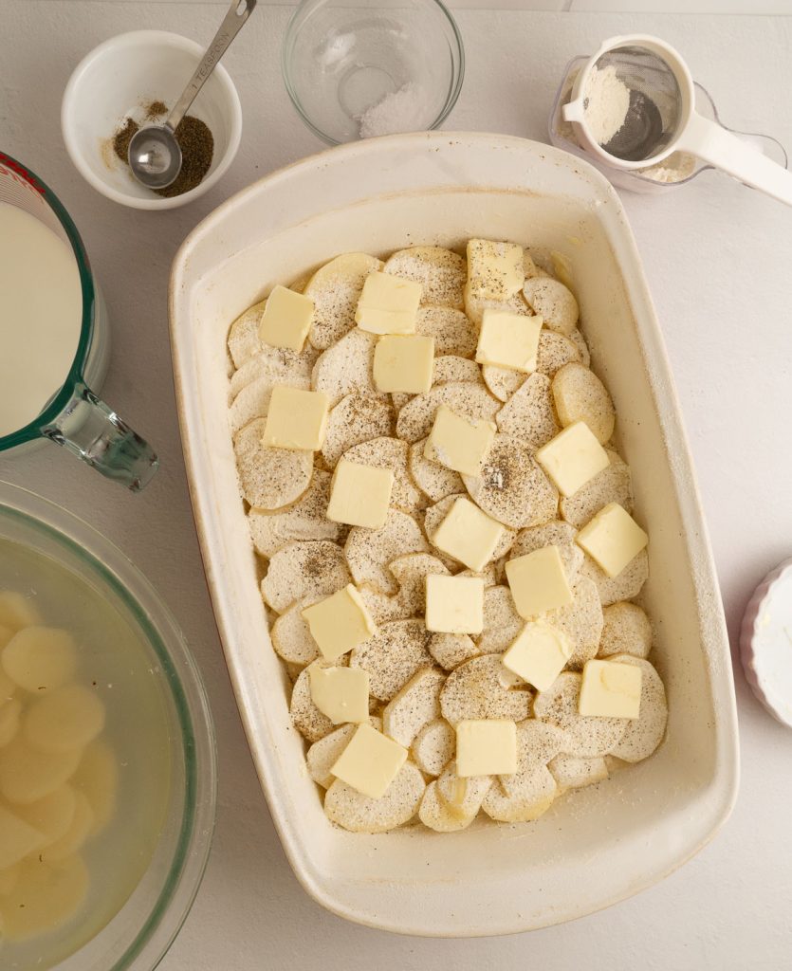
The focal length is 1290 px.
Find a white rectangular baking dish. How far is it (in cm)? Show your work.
Position in the image: (666, 499)
Opposite edges: (380, 144), (555, 919)
Size in pixels = sqrt((555 - 380)^2 + (919 - 144)^2) = 795 px
Actual size ≈ 35.5 cm
Depth = focal length * actual size / size in pixels = 1290 * 35.5 / 795 = 57.6 cm
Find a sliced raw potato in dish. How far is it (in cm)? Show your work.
Position in the image: (648, 717)
Opposite edges: (638, 761), (648, 662)
Size in pixels = sqrt((648 - 638)^2 + (761 - 662)^2) = 100 px
Actual size ≈ 4.6 cm
Depth = focal length * actual size / size in pixels = 1290 * 4.6 / 100 = 59.3 cm
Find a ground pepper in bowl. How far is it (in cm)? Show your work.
Position in the image: (188, 144)
Opposite edges: (121, 123), (210, 165)
Size in pixels = sqrt((210 - 121)^2 + (165 - 123)^2) = 98 px
Actual size ≈ 4.7 cm
Depth = focal length * actual size / size in pixels = 1290 * 4.7 / 98 = 61.9 cm
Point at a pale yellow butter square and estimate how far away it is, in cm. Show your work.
Position in the image: (340, 622)
Opposite edges: (318, 647), (361, 597)
Size in pixels = sqrt((361 - 318)^2 + (647 - 597)^2) = 66 px
Actual size ≈ 3.0 cm
Depth = focal length * actual size / size in pixels = 1290 * 3.0 / 66 = 58.6 cm
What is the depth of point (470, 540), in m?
0.59
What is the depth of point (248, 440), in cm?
59.9
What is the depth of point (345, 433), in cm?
60.1
